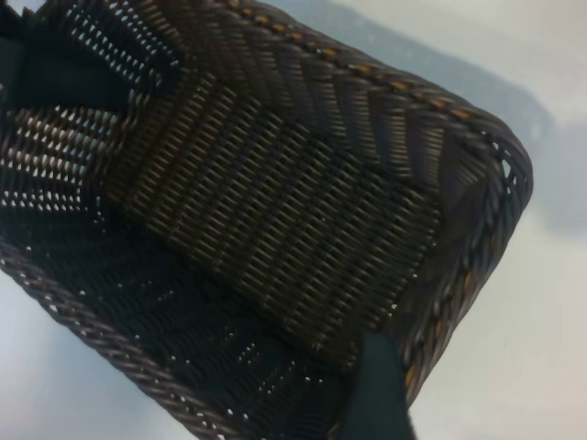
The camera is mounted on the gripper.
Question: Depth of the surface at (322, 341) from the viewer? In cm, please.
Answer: 32.2 cm

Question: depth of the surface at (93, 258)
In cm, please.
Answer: 32.9 cm

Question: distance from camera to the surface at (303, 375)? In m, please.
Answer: 0.310 m

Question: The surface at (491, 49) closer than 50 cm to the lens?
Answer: yes

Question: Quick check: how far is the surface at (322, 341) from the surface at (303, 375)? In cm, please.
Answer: 2.6 cm

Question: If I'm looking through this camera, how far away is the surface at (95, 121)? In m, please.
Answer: 0.375 m

